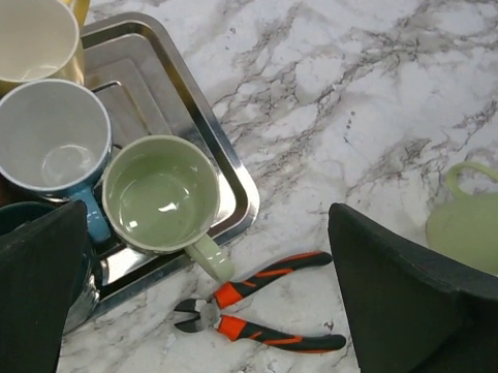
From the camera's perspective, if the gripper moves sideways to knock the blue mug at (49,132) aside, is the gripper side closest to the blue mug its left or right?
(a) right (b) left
(b) left
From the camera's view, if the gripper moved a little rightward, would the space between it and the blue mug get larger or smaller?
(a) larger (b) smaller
(a) larger
